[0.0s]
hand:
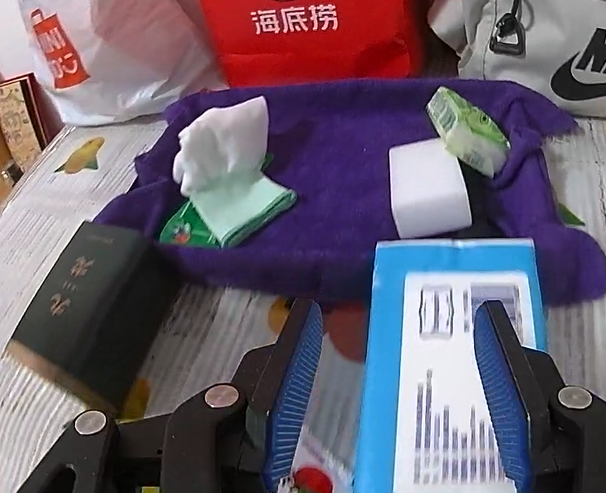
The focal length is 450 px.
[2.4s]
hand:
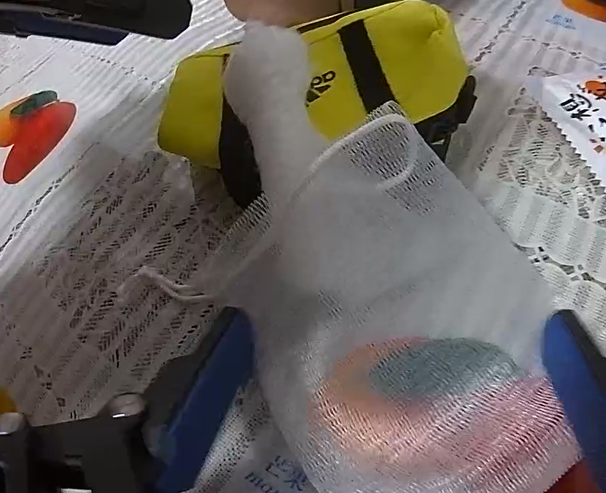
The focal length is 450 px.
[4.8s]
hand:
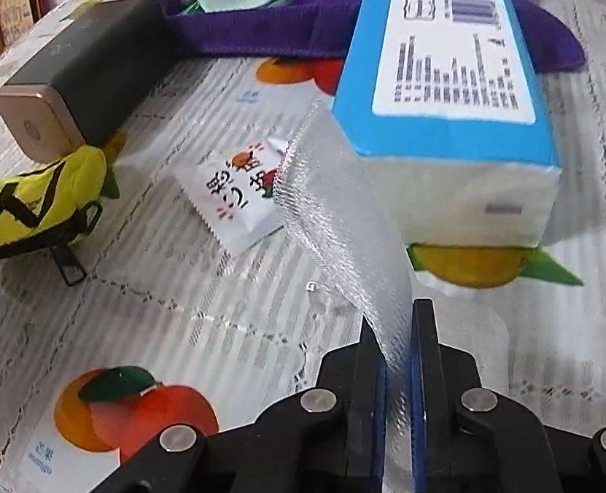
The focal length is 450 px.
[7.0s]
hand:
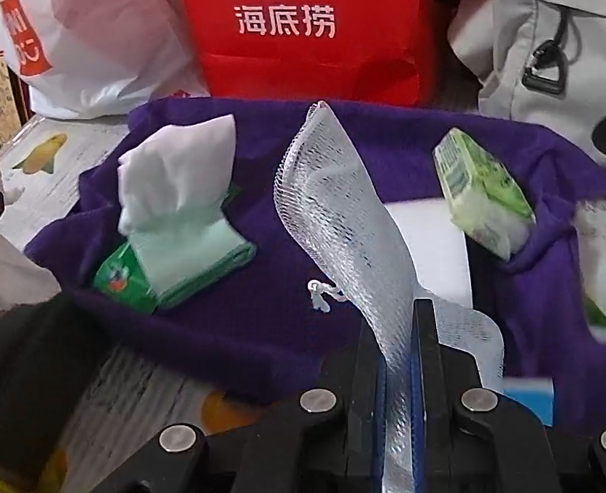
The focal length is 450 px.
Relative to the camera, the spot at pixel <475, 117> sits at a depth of 300 millimeters.
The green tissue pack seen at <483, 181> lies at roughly 225 millimeters from the camera.
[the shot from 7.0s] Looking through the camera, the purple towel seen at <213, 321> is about 267 millimeters away.
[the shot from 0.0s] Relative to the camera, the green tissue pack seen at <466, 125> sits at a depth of 293 millimeters.
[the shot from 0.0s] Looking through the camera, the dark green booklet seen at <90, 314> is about 262 millimeters away.
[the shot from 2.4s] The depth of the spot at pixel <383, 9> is 155 millimeters.
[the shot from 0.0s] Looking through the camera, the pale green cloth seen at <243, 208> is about 358 millimeters away.
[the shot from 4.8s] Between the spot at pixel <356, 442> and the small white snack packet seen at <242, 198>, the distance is 165 millimeters.
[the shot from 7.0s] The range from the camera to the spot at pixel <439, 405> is 73 millimeters.
